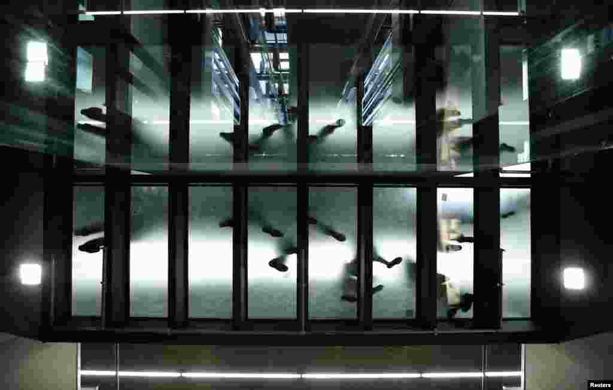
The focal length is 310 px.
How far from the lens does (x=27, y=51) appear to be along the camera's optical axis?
5.52 ft

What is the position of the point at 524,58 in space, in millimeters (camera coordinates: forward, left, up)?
(1948, -1378, 864)

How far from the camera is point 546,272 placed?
132 inches

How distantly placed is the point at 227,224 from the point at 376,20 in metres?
2.32

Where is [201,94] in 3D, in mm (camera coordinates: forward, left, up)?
(2391, 816, 777)

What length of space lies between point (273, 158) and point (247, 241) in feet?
3.40

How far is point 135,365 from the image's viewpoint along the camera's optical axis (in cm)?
340

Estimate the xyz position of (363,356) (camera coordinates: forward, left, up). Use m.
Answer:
(3.38, -0.62, -1.78)

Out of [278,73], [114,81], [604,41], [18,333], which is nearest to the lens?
[604,41]

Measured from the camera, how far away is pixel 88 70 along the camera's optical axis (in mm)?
1978

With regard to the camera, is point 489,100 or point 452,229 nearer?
point 489,100

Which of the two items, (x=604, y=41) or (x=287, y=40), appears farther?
(x=287, y=40)

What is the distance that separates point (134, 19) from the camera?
212cm

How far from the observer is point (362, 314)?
3.17 metres

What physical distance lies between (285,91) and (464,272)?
8.86 feet

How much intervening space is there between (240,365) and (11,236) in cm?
276

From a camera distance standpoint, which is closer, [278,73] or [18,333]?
[278,73]

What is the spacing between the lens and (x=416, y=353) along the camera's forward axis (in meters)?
3.39

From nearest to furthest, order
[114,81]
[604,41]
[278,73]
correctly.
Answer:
[604,41] → [114,81] → [278,73]

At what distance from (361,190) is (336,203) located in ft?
1.00

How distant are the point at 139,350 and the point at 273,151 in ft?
8.87

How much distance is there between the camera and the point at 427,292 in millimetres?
3254

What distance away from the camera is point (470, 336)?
3174 mm
